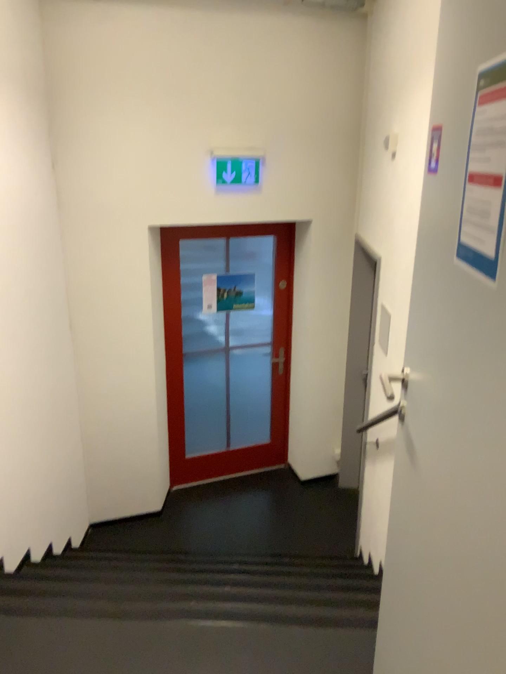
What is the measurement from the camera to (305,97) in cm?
361

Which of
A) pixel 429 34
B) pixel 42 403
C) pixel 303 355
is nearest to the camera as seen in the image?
pixel 429 34

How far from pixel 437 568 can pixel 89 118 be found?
304 centimetres

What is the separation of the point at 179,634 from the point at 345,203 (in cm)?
294

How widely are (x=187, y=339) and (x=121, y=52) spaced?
1978 mm

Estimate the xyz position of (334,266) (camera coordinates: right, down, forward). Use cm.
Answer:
(61, -47, 406)

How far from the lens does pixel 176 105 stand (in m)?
3.34

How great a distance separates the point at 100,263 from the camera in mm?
3441

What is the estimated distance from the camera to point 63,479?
3.37 m

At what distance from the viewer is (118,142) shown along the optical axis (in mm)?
3283

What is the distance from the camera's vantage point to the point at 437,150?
1063 mm

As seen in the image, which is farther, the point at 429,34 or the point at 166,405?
the point at 166,405

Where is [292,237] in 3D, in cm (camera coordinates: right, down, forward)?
(30, -69, 415)

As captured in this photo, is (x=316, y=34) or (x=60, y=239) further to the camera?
(x=316, y=34)

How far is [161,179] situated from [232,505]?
2.44 meters

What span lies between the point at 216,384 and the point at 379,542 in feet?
6.25

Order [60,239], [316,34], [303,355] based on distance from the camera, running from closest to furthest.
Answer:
[60,239] < [316,34] < [303,355]

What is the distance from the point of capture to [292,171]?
372cm

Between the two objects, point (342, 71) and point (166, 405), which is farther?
point (166, 405)

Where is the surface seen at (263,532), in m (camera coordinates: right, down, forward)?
(0.08, 1.42, 3.90)

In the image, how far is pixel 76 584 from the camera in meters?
2.28

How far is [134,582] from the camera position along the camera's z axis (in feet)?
7.75

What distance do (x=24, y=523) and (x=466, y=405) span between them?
2629mm
